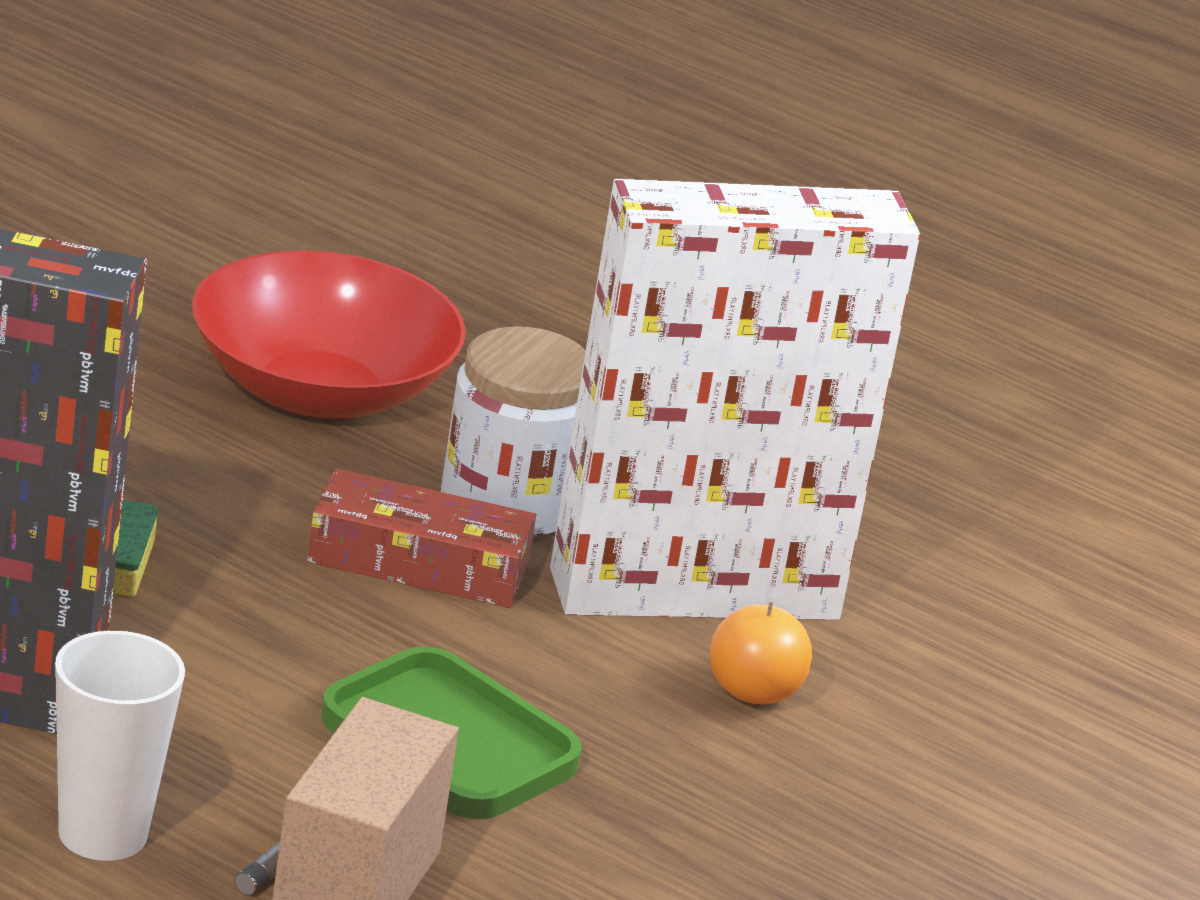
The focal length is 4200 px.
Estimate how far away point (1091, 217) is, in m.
3.18
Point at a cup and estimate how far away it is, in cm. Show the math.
Location: (112, 738)
Opposite edges: (120, 631), (120, 858)
Size in the image = 858 - 631 = 227 px
True size ≈ 12.6 cm
Distance from the camera = focal length · true size / size in the image = 4200 · 12.6 / 227 = 233.1 cm
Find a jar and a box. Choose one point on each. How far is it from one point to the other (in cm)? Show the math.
Jar: at (514, 421), depth ≈ 261.9 cm
Box: at (421, 537), depth ≈ 258.6 cm
Difference across the image ≈ 9.1 cm
Depth difference = 261.9 - 258.6 = 3.3 cm
Total distance = √(difference across the image² + depth difference²) = √(9.1² + 3.3²) = 9.7 cm
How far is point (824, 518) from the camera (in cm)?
259.9
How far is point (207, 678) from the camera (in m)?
2.49
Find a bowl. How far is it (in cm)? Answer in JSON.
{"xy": [327, 331], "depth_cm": 284.2}
